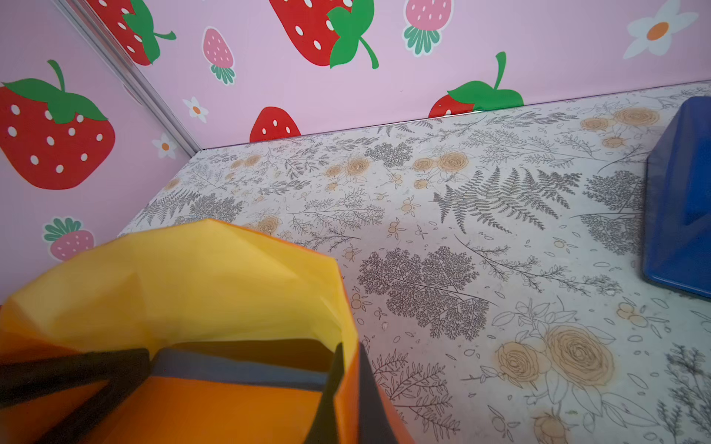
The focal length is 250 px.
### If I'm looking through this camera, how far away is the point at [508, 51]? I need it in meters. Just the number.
0.375

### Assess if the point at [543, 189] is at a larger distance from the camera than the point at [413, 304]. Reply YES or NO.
YES.

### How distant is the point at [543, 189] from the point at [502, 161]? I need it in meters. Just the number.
0.064

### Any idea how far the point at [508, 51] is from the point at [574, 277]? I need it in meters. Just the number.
0.325

